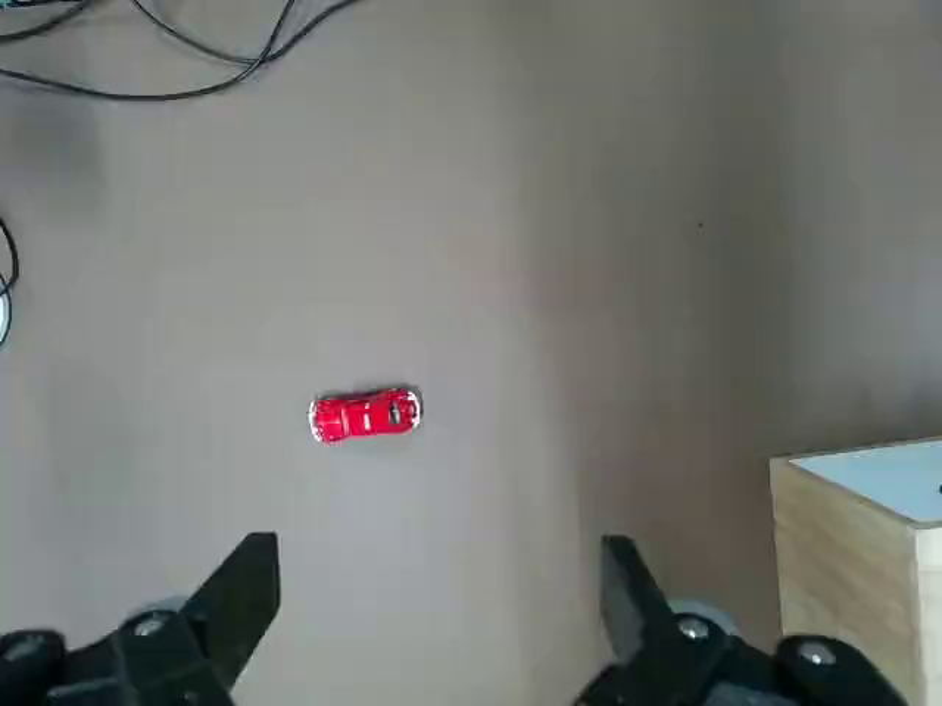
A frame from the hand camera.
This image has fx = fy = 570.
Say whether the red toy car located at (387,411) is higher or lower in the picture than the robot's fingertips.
Higher.
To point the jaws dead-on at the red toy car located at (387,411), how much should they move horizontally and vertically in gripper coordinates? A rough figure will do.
9 centimetres left / 6 centimetres down.
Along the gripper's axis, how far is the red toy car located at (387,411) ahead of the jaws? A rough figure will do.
43 centimetres.
